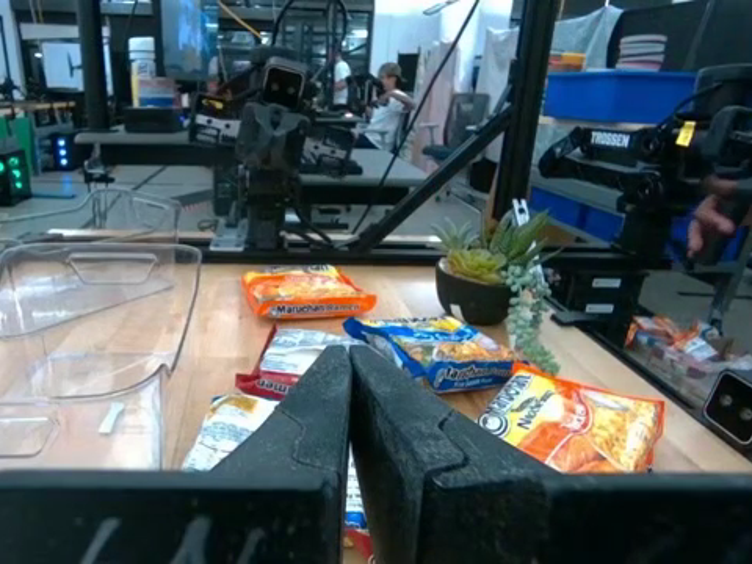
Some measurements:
Measured sideways from the fingers, the position of the packet seen at <588, 430> is 0.180 metres to the right.
The distance from the camera to the packet seen at <588, 430> is 0.336 metres.
For the fingers to point right at the packet seen at <588, 430>, the wrist-cam view says move down.
